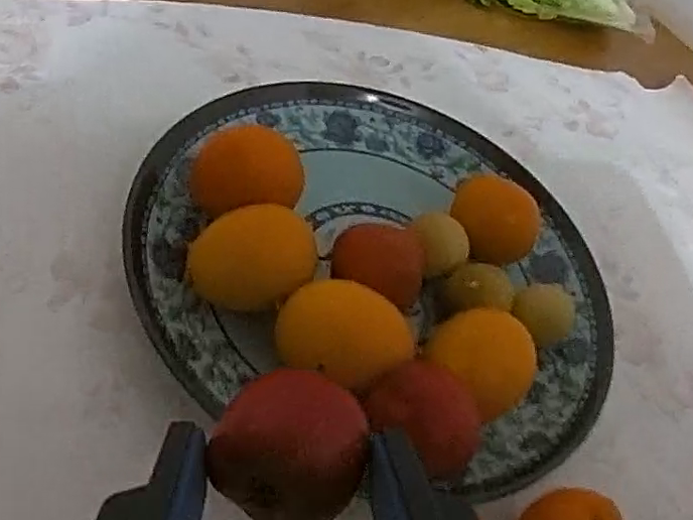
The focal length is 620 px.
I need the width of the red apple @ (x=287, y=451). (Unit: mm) 30
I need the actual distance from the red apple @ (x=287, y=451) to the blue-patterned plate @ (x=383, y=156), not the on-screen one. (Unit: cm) 16.8
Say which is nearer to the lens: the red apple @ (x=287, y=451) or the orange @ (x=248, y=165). red apple
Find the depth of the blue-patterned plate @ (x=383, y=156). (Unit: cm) 25.0
